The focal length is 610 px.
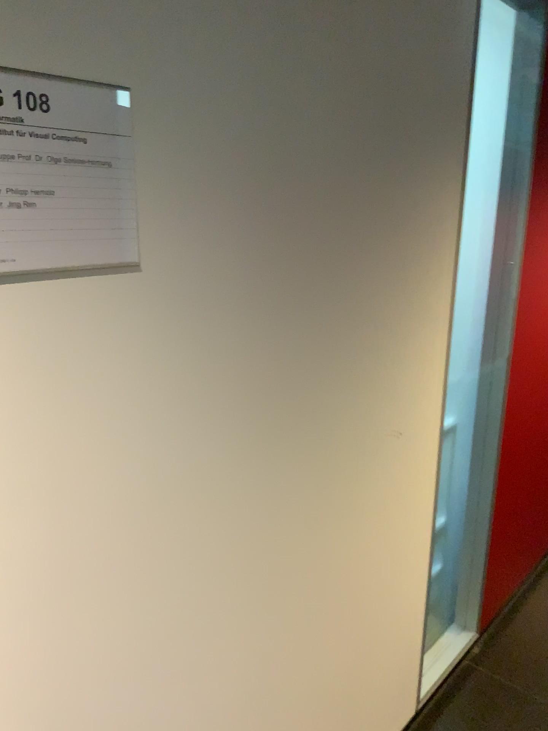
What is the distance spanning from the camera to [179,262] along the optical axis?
2.81ft

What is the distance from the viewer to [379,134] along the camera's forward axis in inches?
46.5

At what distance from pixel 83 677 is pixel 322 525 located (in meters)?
0.56

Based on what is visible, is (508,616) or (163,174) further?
(508,616)

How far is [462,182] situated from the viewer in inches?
58.7

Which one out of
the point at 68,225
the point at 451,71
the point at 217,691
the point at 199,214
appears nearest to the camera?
the point at 68,225

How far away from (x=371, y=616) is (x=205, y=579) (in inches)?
26.5

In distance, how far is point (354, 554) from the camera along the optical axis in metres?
1.39

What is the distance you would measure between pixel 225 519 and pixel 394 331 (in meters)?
0.59

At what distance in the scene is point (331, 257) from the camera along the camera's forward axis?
1.13m

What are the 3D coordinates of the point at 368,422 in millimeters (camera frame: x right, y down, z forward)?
(209, 142, 1329)

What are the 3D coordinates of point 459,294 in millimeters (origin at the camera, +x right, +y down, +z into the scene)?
(598, -203, 1947)

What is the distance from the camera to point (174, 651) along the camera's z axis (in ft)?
3.23

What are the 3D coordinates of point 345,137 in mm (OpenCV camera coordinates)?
(131, -399, 1100)

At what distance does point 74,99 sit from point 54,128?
0.05 meters

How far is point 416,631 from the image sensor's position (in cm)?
174

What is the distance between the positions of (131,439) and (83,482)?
0.09 metres

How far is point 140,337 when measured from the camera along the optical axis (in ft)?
2.71

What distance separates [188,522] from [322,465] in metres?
0.35

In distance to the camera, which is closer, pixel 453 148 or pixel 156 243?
pixel 156 243

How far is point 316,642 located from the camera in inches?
52.4

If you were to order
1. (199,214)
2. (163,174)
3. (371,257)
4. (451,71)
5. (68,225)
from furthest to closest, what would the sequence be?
(451,71) > (371,257) > (199,214) > (163,174) > (68,225)

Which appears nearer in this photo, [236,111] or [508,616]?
[236,111]
